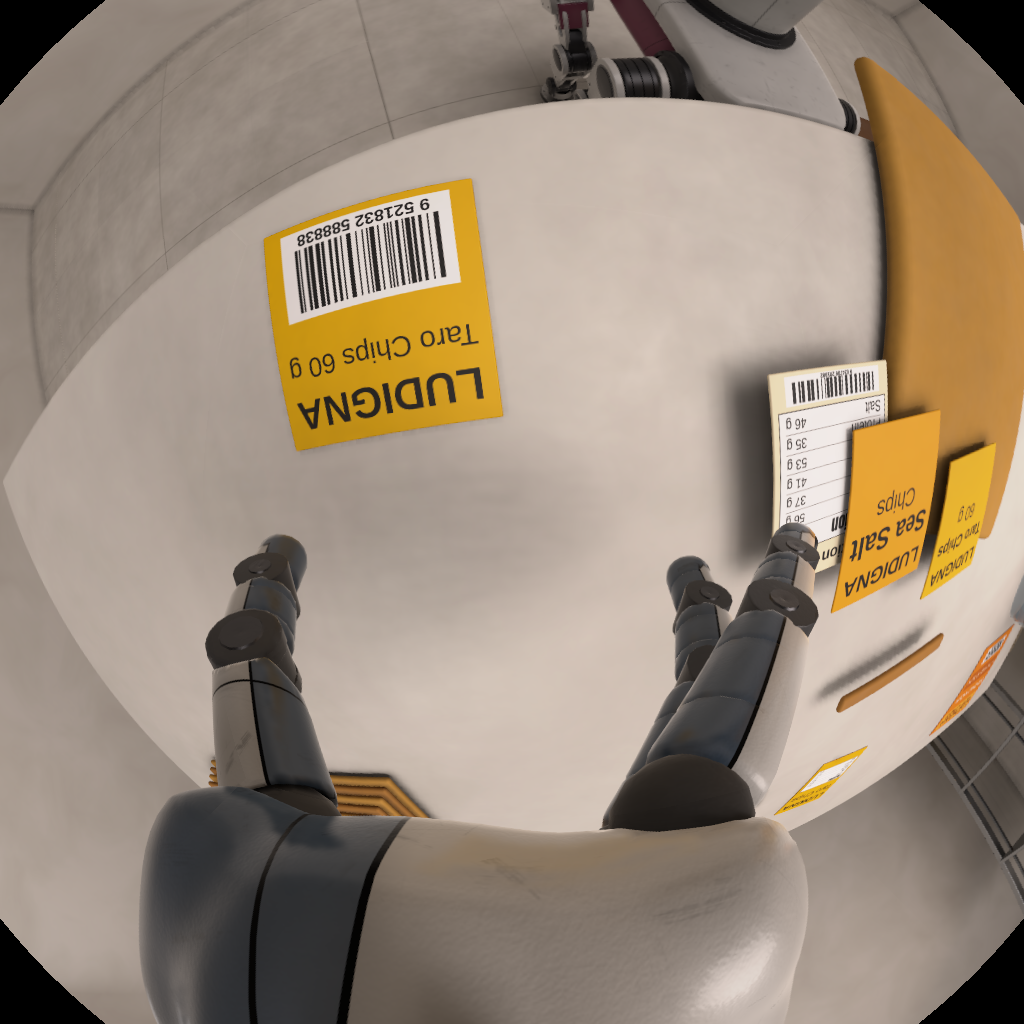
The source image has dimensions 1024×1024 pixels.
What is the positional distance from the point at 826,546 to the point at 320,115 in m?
1.385

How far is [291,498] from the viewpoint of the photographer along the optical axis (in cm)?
23.1

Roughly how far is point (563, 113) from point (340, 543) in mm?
304

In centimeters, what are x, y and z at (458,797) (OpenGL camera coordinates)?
(-6.2, -33.1, -37.1)

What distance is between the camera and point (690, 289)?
183 mm

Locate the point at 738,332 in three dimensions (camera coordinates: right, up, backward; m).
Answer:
(0.135, 0.107, -0.191)

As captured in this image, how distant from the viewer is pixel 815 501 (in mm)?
195

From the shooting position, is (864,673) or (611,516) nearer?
(611,516)

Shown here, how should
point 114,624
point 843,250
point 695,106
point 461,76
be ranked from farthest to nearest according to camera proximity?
point 461,76 → point 114,624 → point 843,250 → point 695,106

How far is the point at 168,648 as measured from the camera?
295 mm

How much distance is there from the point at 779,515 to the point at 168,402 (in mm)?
418

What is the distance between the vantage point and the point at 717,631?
0.304 feet

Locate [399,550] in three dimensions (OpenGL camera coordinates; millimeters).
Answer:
(-72, -25, -245)

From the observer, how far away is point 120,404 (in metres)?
0.198

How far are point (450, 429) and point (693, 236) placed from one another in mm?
183

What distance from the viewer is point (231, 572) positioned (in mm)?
254

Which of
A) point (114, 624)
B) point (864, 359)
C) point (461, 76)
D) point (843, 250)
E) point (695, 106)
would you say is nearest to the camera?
point (695, 106)

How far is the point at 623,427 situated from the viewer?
0.215 meters

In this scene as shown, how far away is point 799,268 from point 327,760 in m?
0.615

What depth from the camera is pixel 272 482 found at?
0.743ft

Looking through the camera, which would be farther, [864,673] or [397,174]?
[864,673]

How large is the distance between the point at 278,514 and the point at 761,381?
0.326 m

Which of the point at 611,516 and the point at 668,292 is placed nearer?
the point at 668,292
